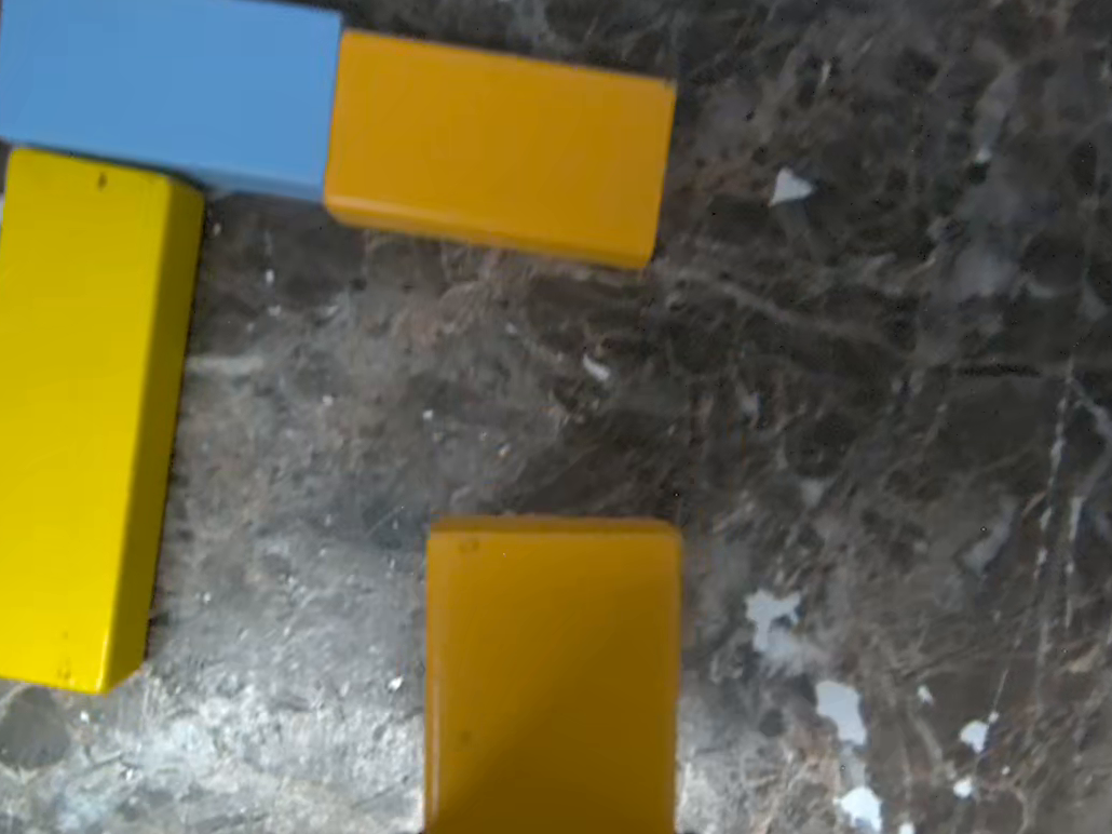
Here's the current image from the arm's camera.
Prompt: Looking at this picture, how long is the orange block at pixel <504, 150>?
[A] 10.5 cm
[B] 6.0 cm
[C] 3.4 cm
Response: [B]

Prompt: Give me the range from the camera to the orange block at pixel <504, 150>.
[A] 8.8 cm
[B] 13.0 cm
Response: [B]

